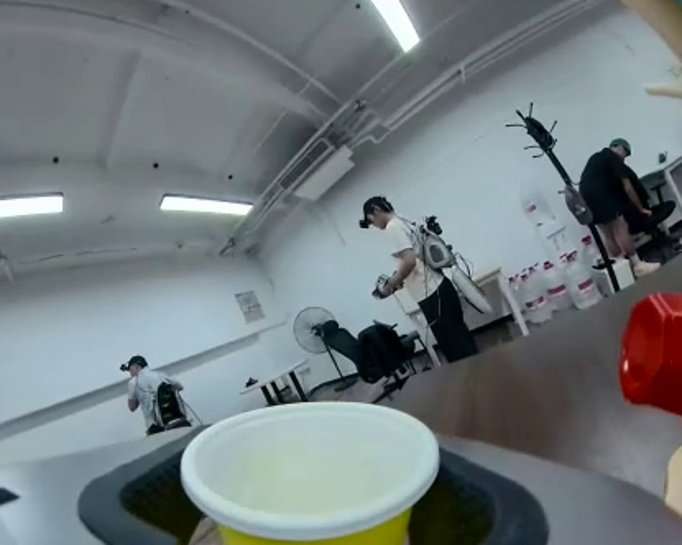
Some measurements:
The distance between the lens and the surface at (290, 309) is 4.44 meters.
Measured point to point, the surface at (260, 222) and the surface at (331, 273) are 1.39 meters apart.
Taking depth into account, the surface at (342, 227) and the surface at (143, 189) are 2.73 meters apart.
The segment joining the surface at (326, 294) and the surface at (290, 309) has a length of 0.86 meters.
Comparing the surface at (234, 378) and the surface at (326, 294), the smaller distance from the camera belongs to the surface at (234, 378).
When the surface at (143, 189) and the surface at (260, 222) are compared by camera distance, the farther is the surface at (260, 222).
Relative to the camera, the surface at (342, 227) sits at a depth of 3.82 meters.
